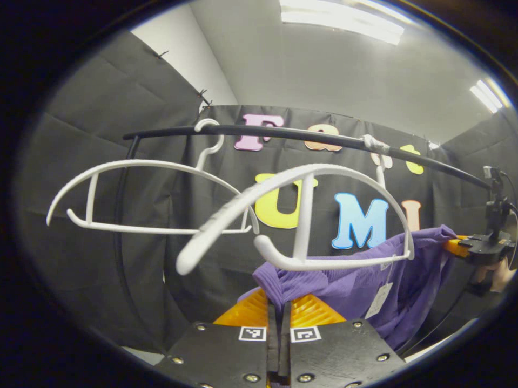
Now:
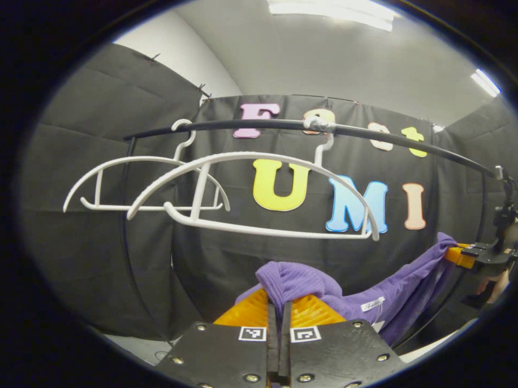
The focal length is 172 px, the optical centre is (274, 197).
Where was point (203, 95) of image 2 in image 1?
[204, 101]
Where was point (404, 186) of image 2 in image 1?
[403, 203]
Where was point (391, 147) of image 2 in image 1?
[391, 164]
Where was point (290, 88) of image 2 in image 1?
[290, 101]
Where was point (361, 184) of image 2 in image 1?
[364, 201]
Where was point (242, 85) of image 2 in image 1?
[240, 96]
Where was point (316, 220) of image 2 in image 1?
[320, 238]
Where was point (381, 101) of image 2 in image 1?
[376, 118]
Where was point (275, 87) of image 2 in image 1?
[275, 100]
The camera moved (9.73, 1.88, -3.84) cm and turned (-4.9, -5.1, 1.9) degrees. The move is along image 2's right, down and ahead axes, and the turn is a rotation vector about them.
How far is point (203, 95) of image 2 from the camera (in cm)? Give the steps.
In image 1: (204, 101)
Lens distortion: too large to triangulate
Depth ≈ 119.8 cm
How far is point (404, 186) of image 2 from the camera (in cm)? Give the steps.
In image 1: (403, 203)
Lens distortion: too large to triangulate
Depth ≈ 79.3 cm
